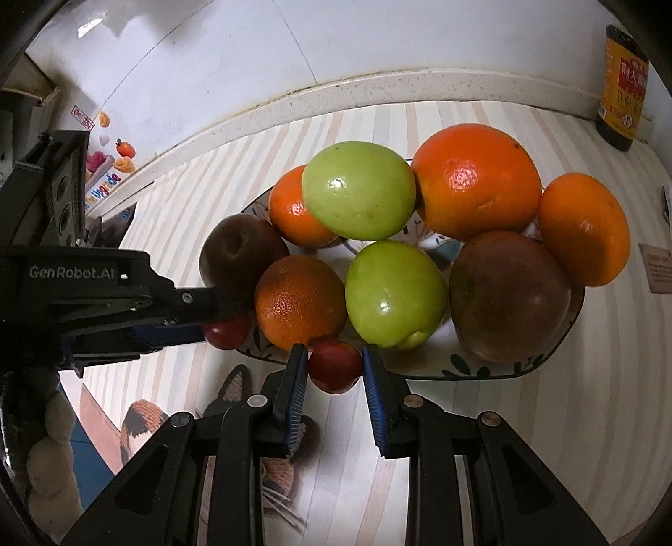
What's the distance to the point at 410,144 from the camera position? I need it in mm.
226
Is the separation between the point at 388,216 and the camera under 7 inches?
Yes.
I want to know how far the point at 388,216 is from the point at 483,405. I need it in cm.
12.3
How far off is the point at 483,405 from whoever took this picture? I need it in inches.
4.9
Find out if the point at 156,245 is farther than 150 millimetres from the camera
Yes.
